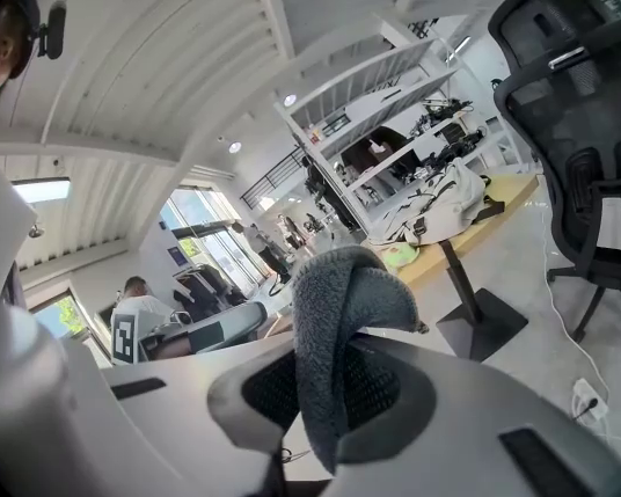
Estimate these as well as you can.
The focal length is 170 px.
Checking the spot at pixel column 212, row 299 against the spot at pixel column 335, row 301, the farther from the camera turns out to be the spot at pixel column 212, row 299.
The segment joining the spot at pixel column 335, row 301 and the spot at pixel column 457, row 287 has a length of 3.0 ft.
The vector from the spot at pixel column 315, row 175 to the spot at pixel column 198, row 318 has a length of 10.6 ft.
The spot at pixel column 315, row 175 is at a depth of 9.3 ft.
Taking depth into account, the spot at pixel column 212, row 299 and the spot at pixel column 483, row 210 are 12.5 ft apart.
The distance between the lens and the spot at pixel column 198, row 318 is 9.1 ft.
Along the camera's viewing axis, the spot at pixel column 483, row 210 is 1.1 ft out.
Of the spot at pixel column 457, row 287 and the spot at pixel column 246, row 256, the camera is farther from the spot at pixel column 246, row 256.
